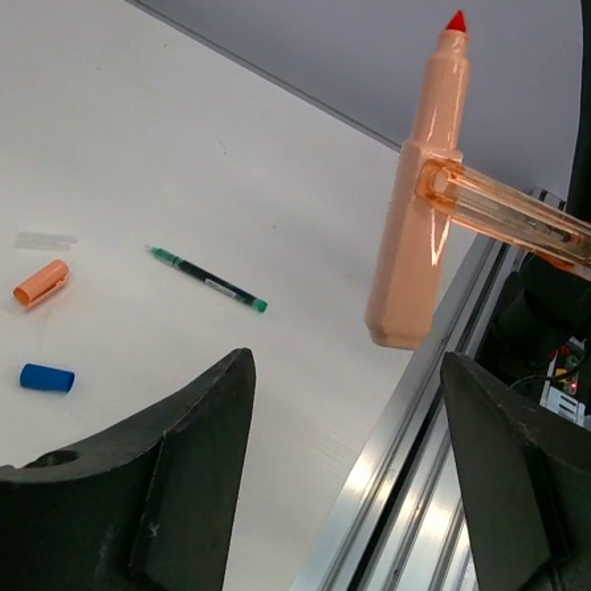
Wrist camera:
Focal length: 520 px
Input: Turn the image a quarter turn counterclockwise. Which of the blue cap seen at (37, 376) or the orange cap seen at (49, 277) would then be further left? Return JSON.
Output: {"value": "the orange cap"}
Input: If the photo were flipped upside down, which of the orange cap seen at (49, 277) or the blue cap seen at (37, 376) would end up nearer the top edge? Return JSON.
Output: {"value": "the blue cap"}
